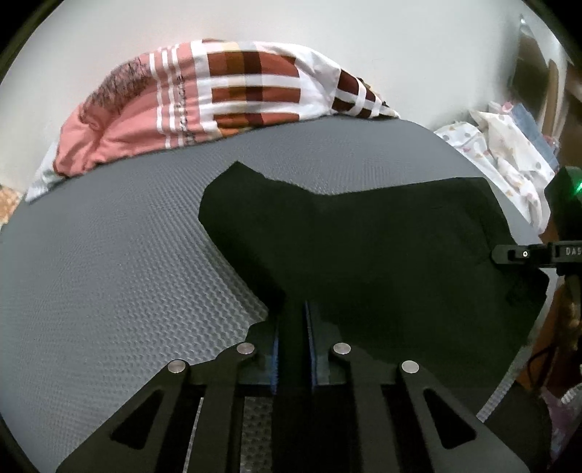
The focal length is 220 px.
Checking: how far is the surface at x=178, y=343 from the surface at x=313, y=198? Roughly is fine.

Just about 16 cm.

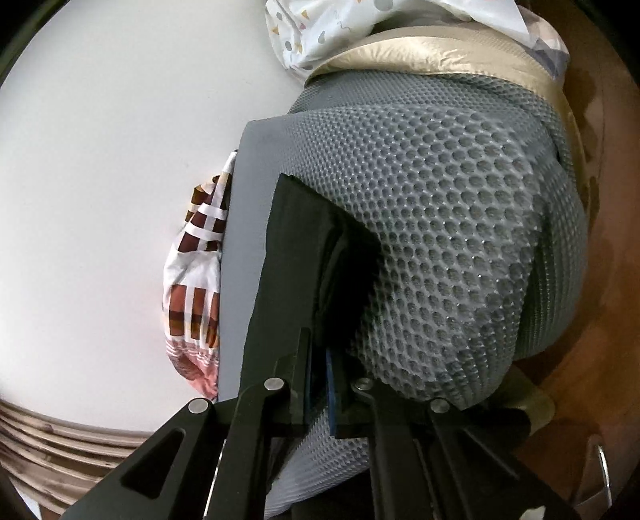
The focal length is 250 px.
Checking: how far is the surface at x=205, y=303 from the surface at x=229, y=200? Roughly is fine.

Just about 29 cm.

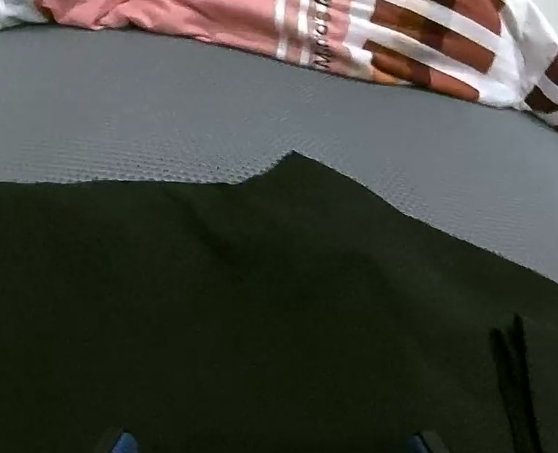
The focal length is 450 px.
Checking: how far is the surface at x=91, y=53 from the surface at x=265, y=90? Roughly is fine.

Just about 17 cm.

